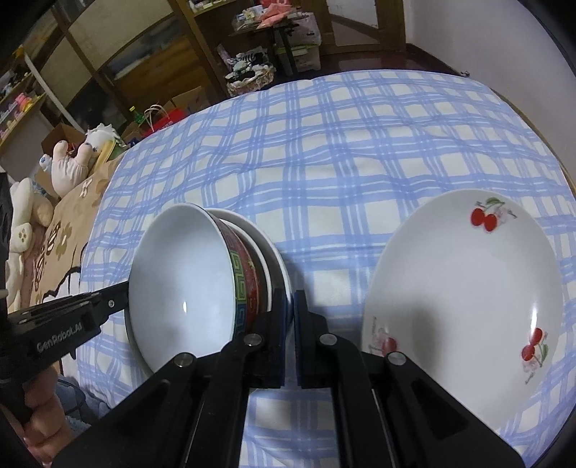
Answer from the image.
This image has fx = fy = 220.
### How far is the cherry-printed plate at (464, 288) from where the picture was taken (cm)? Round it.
Looks like 13 cm.

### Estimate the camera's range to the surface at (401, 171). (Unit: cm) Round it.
19 cm or so.

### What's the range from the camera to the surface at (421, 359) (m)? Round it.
About 0.12 m.

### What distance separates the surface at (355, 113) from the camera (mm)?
252 mm or so.

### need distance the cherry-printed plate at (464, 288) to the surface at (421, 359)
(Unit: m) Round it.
About 0.06 m apart.

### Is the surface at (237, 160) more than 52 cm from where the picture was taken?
no

